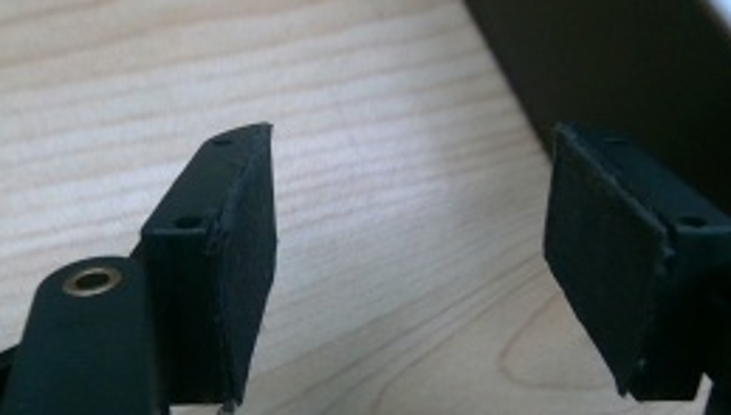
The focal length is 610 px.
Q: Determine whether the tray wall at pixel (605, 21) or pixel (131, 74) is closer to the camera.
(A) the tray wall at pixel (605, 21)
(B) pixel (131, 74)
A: A
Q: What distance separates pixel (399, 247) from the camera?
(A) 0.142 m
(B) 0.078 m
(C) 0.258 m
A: A
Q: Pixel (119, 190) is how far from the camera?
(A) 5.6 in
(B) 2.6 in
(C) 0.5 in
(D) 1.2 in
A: A
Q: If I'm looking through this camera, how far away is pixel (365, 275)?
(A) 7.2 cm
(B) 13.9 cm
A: B
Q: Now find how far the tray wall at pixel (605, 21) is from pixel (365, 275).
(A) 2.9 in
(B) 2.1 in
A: A
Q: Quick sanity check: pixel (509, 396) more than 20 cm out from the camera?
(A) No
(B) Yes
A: A
